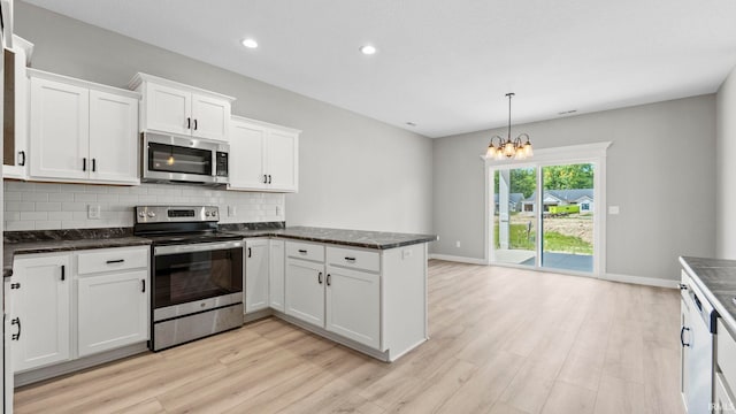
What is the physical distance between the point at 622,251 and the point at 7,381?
6.72 metres

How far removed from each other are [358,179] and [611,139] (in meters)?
4.05

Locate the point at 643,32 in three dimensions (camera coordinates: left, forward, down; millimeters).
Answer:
(-2425, 2912, -1534)

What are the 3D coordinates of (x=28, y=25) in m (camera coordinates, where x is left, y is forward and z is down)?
(2.66, 2.59, -1.42)

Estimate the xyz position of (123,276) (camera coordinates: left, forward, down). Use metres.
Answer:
(1.87, 2.53, 0.53)

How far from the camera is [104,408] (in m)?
1.98

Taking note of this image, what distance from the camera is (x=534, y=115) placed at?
5.52 meters

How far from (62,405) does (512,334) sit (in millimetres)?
3400

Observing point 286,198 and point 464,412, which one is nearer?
point 464,412

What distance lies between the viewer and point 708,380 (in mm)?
1303

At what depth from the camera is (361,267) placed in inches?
103

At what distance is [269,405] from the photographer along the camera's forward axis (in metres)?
2.03

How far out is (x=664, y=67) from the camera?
3.65m

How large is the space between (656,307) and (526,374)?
8.88ft

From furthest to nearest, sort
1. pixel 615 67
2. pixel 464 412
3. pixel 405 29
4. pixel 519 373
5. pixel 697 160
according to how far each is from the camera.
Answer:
pixel 697 160
pixel 615 67
pixel 405 29
pixel 519 373
pixel 464 412

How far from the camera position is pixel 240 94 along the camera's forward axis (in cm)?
389

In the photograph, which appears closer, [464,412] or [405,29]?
[464,412]

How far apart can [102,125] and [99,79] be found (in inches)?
21.9

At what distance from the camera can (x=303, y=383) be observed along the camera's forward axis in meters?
2.27

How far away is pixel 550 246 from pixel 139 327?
6.08 meters

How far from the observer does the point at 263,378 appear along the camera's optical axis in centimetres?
233

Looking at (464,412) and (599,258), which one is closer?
(464,412)

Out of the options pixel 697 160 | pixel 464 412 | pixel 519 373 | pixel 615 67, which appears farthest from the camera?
pixel 697 160
